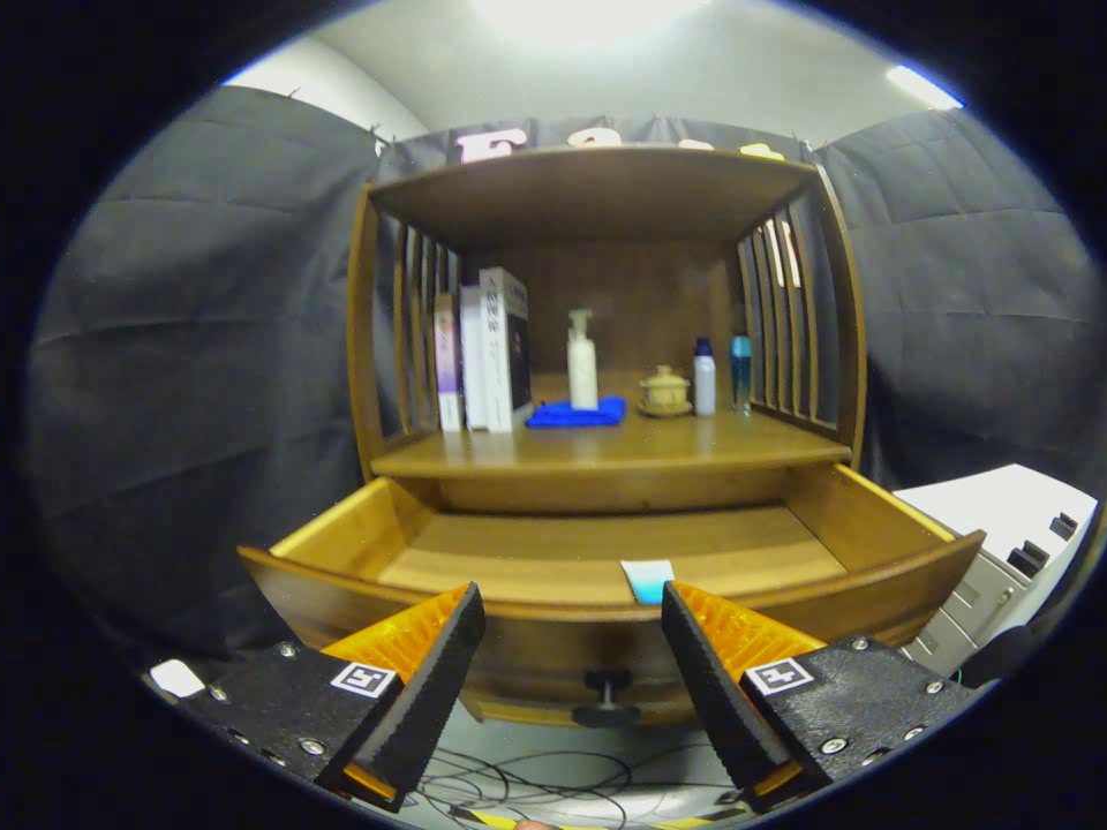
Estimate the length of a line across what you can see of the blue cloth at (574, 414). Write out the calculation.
True size ~ 14.3 cm
Edge pixels: (529, 419), (624, 409)
Size in pixels = sqrt((624 - 529)**2 + (419 - 409)**2) = 96 px
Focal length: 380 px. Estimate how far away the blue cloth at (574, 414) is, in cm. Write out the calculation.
Distance from the camera = focal length * true size / size in pixels = 380 * 14.3 / 96 = 56.6 cm
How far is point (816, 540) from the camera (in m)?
0.350
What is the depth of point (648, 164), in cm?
31.2
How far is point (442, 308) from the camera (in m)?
0.528
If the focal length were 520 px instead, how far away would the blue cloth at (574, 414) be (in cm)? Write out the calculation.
Distance from the camera = focal length * true size / size in pixels = 520 * 14.3 / 96 = 77.5 cm
